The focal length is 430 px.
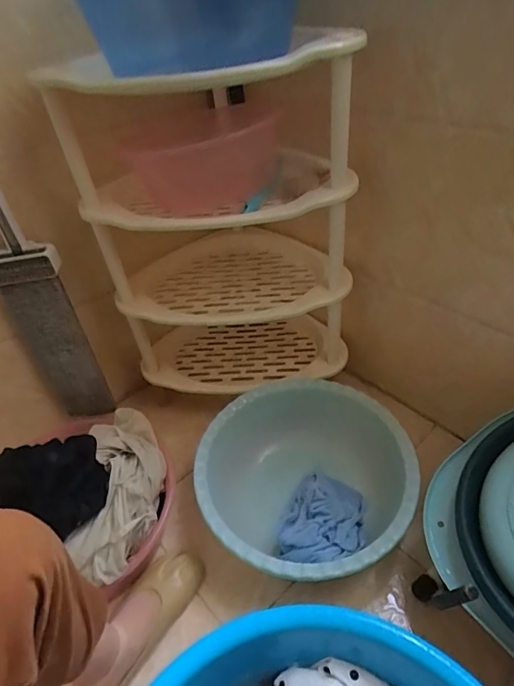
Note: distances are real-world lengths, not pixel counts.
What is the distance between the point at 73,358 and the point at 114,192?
0.33m

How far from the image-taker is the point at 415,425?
92.4 centimetres

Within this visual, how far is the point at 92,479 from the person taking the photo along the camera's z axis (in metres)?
0.62

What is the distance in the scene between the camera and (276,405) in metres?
0.85

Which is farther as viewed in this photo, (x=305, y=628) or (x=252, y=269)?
(x=252, y=269)

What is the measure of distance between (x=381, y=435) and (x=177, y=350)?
0.51 meters

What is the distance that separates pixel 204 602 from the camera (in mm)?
727

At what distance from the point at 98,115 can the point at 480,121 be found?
0.56 metres

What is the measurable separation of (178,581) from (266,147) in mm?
716

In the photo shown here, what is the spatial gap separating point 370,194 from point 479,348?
1.116ft

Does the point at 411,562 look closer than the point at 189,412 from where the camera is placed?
Yes

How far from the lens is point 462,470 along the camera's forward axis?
0.64m

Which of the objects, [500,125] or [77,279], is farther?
[77,279]

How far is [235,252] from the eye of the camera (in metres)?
0.97

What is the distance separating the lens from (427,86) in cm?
61.6

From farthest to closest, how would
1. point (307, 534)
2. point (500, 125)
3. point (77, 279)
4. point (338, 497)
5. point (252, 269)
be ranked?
1. point (252, 269)
2. point (77, 279)
3. point (338, 497)
4. point (307, 534)
5. point (500, 125)

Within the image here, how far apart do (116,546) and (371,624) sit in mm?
345

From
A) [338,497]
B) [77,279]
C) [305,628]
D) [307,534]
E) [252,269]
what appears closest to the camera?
[305,628]

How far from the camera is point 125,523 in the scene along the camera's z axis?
617 mm

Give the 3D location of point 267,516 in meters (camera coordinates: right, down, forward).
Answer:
(0.020, 0.340, 0.845)

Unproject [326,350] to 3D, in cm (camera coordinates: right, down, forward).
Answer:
(15.0, 1.7, 92.7)

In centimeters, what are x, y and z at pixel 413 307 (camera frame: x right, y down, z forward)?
(31.4, -7.1, 86.1)

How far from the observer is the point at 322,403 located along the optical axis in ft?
2.76
